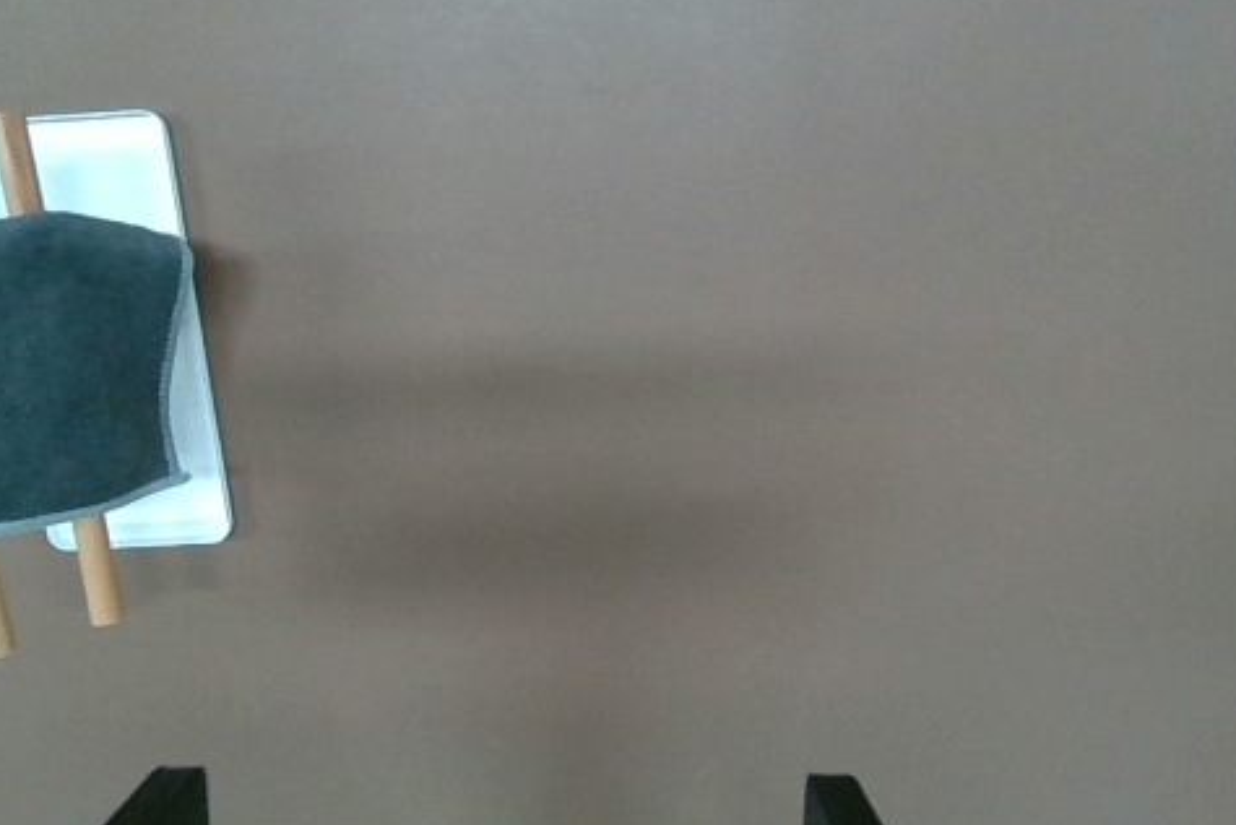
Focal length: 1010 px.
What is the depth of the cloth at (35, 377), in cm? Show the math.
True span ≈ 13.6 cm
Endpoints: (17, 219), (52, 521)
Apparent span = sqrt((52 - 17)^2 + (521 - 219)^2) = 304 px
Distance from the camera = focal length * true span / apparent span = 1010 * 13.6 / 304 = 45.2 cm
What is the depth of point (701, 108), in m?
0.526
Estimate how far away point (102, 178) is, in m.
0.531
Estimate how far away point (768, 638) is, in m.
0.611
